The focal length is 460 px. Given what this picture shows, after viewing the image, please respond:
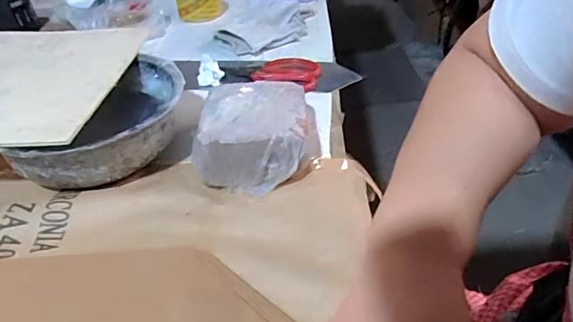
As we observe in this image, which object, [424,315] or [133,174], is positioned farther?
[133,174]

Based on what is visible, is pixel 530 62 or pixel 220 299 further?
pixel 220 299

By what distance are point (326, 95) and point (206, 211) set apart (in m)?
0.271

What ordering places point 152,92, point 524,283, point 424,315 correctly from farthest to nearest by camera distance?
point 152,92
point 524,283
point 424,315

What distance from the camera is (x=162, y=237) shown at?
43.7 cm

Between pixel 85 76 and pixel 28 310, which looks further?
pixel 85 76

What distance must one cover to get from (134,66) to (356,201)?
1.143 feet

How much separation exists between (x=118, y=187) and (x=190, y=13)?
531mm

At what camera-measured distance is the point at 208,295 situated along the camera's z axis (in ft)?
1.180

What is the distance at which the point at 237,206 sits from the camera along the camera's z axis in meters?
0.468

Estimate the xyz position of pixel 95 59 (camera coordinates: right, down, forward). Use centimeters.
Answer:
(-25.3, -13.4, 61.7)

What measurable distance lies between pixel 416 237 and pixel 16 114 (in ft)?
1.442

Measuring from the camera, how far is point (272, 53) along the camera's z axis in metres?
0.777

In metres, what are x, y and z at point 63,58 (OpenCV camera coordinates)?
(-0.295, -0.135, 0.617)

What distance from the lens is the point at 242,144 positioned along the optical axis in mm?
460

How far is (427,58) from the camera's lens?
2.235m

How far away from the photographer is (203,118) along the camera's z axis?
498 millimetres

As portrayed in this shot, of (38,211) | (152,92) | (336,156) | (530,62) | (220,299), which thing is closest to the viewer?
(530,62)

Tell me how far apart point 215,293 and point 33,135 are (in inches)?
9.68

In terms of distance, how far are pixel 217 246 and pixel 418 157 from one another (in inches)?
8.09

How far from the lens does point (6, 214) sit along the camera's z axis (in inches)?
18.33

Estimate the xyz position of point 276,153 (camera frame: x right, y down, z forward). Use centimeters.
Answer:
(-1.0, -0.7, 46.5)

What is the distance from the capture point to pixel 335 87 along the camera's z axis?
2.194 ft
